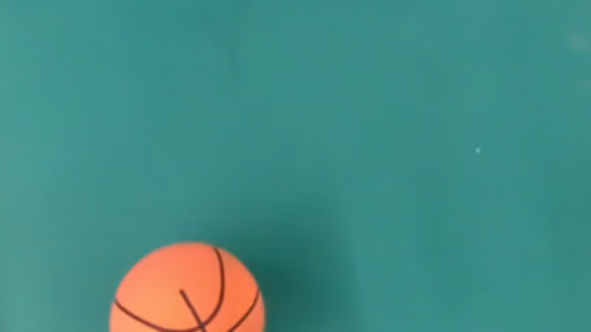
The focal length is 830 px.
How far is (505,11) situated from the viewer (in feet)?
1.181

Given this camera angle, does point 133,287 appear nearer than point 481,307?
Yes

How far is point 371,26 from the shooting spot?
36.4 cm

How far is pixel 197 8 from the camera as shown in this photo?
1.215 ft

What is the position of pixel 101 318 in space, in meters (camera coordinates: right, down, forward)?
(-0.086, 0.068, 0.371)

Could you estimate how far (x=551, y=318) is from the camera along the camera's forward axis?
1.171 feet

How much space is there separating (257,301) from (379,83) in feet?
0.357

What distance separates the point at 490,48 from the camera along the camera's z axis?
1.182 feet

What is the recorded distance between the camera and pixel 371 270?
14.29 inches

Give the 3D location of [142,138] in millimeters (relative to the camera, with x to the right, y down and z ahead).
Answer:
(-69, -12, 371)

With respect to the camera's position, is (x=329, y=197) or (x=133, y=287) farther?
(x=329, y=197)

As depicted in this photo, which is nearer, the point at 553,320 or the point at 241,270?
the point at 241,270

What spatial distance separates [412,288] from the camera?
36.2 cm

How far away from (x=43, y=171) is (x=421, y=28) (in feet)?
0.592

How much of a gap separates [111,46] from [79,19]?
19 millimetres

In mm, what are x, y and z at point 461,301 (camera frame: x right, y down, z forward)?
(72, 59, 360)

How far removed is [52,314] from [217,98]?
121 mm

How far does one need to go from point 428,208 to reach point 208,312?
4.30 inches

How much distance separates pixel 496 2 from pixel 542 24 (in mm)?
22

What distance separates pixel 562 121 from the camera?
0.358 meters

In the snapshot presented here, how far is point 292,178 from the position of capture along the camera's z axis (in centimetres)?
36.6
